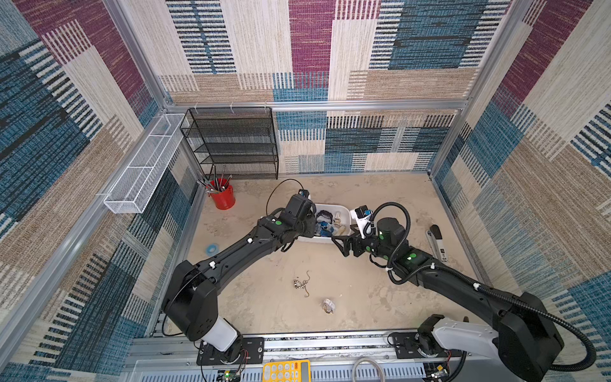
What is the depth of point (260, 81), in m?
0.89
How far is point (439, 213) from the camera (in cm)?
109.1
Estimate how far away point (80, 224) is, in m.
0.58
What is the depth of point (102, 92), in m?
0.67
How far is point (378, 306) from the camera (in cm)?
83.9
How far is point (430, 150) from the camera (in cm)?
117.1
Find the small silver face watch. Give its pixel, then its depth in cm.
(329, 307), 78.8 cm
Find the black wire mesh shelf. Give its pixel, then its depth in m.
(233, 141), 1.109 m
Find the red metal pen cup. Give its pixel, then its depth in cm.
(224, 199), 106.6 cm
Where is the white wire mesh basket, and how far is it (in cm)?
(132, 189), 72.2 cm
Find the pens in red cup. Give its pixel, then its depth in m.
(217, 187), 1.066 m
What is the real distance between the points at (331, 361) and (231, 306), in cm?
37.4
